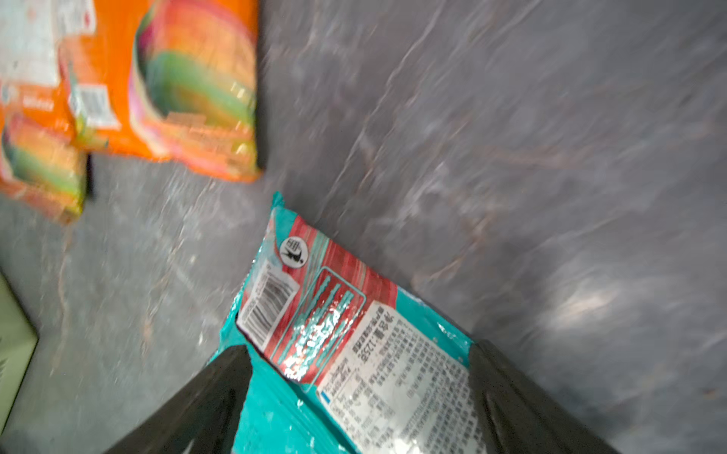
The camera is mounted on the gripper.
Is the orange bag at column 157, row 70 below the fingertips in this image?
No.
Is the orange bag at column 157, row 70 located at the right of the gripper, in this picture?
No.
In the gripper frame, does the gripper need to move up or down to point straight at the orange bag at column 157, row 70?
Go up.
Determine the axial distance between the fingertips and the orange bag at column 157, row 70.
Roughly 66 mm ahead of the tips.
